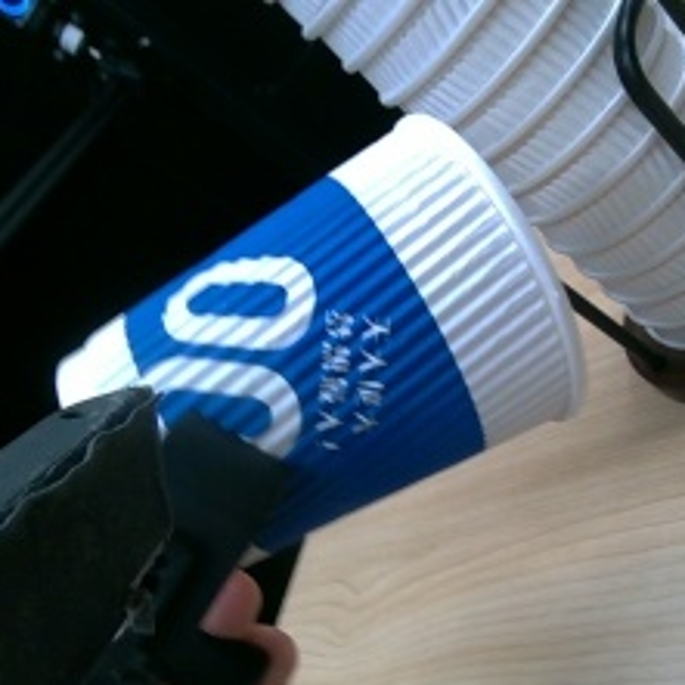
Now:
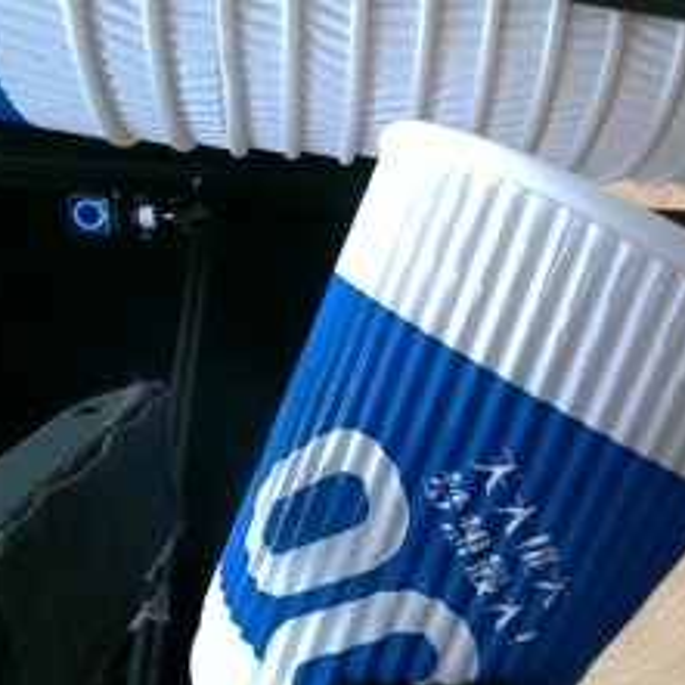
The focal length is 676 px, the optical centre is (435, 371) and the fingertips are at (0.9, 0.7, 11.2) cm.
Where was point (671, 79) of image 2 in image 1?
[653, 206]
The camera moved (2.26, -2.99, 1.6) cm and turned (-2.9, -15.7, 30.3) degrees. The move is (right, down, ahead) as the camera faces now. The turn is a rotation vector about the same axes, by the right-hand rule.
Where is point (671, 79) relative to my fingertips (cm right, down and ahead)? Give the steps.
Match in image 1: (653, 206)
Lens distortion: small
With the camera's turn undone = (653, 206) rotated by (2.9, 15.7, -30.3) degrees = (734, -3)
Shift in y = -3 − 79 = -82 px
Pixels from centre = -3 − 371 = -374 px
Depth = (focal length × move down − pixels from centre × move ahead) ÷ shift = (676 × (-2.99) − (-374) × 1.6) ÷ (-82) = (-2021.24 − (-598.4)) ÷ (-82) = -1422.84 ÷ (-82) = 17.4 cm
Right of the camera = (x − centre x) × depth ÷ focal length = (671 − 435) × 17.4 ÷ 676 = 6.1 cm
Down from the camera = (y − centre y) × depth ÷ focal length = (79 − 371) × 17.4 ÷ 676 = -7.5 cm
Offset = (right, down, depth) − fingertips = (6.1, -7.5, 17.4) − (0.9, 0.7, 11.2) = (5.2, -8.2, 6.2) cm
If I closed now, would that point be between the fingertips? no
